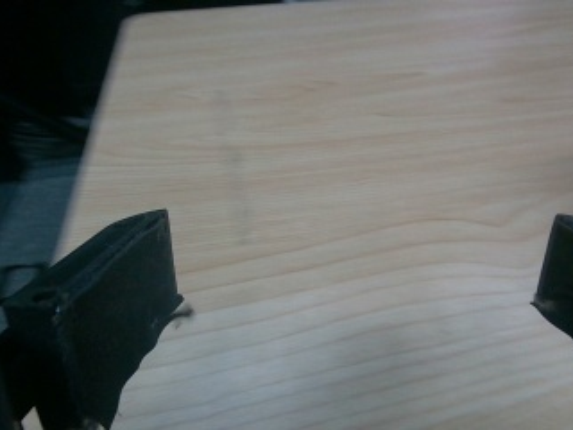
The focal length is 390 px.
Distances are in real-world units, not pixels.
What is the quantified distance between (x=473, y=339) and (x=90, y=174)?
0.685 feet

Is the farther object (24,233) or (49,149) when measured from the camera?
(49,149)

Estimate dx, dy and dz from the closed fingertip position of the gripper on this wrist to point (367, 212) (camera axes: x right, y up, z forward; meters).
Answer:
(0.020, 0.008, 0.078)

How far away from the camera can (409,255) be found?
16.8 cm

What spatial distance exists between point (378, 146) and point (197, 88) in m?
0.146

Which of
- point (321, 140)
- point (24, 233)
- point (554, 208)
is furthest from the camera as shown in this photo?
point (24, 233)

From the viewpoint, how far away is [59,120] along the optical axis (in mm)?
1372

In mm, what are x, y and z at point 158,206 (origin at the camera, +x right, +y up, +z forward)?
(-64, 4, 201)

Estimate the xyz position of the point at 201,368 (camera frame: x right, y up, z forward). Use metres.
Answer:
(-0.029, -0.054, 0.138)

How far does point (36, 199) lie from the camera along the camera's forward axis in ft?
3.959

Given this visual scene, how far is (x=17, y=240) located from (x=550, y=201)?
1246 millimetres

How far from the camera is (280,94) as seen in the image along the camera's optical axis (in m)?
0.279

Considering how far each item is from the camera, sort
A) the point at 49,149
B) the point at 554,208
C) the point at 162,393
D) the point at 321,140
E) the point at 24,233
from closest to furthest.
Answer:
the point at 162,393, the point at 554,208, the point at 321,140, the point at 24,233, the point at 49,149

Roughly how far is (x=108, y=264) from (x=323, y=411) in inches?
3.47

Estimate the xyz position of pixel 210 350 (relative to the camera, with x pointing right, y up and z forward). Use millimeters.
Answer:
(-27, -49, 143)

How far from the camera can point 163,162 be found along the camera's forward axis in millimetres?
229

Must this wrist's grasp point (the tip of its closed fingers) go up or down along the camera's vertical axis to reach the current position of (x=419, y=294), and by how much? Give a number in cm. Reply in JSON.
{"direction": "down", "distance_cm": 2.6}

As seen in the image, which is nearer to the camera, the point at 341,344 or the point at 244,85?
the point at 341,344

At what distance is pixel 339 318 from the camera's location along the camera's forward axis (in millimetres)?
148

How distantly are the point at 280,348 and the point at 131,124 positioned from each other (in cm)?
18.7

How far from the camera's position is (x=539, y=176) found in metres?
0.201

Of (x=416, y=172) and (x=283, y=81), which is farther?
(x=283, y=81)

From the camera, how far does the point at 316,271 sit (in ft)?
0.542

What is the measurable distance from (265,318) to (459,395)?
7.3 cm

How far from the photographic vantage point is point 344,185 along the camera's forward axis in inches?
8.05

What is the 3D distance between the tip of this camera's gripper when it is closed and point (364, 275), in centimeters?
5.6

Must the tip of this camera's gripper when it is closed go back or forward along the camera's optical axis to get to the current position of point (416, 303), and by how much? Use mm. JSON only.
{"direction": "forward", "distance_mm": 39}
